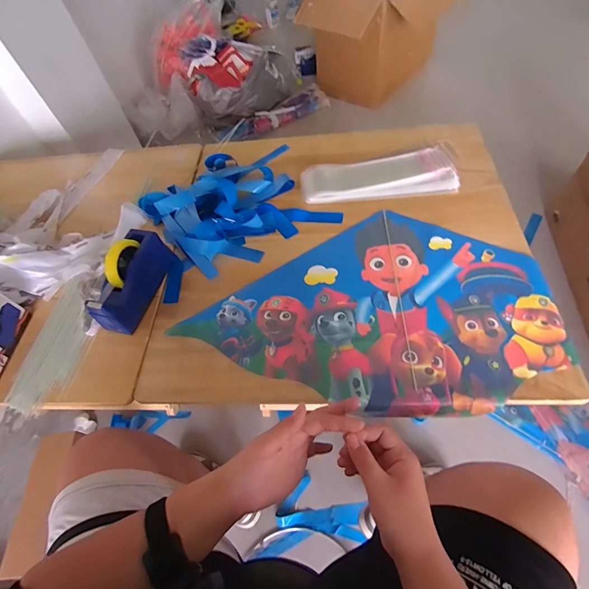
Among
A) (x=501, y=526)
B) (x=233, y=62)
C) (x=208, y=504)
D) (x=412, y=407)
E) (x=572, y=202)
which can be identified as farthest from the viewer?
(x=233, y=62)

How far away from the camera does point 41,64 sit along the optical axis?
1186 millimetres

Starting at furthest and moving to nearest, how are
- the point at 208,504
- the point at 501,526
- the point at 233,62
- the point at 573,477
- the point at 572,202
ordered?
the point at 233,62, the point at 572,202, the point at 573,477, the point at 501,526, the point at 208,504

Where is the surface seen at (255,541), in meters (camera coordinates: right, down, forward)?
(-0.102, 0.647, 0.913)

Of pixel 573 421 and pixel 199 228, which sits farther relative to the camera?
pixel 573 421

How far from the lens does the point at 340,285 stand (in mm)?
718

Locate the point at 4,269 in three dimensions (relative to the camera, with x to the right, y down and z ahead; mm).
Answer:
(-631, -54, 758)

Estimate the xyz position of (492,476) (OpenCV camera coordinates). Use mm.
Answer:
(280, 258, 493)

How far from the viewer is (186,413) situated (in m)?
1.117

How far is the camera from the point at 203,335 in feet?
2.294

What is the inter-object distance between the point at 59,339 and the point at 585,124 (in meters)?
2.742

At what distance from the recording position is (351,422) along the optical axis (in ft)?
1.286

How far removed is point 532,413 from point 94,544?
112.7 centimetres

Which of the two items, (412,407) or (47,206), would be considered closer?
(412,407)

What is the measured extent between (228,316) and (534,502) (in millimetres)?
556

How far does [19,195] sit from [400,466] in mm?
1171

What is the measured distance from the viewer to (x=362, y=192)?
0.849m

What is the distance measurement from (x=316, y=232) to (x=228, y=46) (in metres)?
1.525

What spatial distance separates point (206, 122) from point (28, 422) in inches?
61.57

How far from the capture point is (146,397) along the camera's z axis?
0.641 m

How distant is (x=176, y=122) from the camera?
6.027ft

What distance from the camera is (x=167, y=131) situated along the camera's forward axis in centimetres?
183.0

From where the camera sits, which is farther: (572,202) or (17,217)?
(572,202)
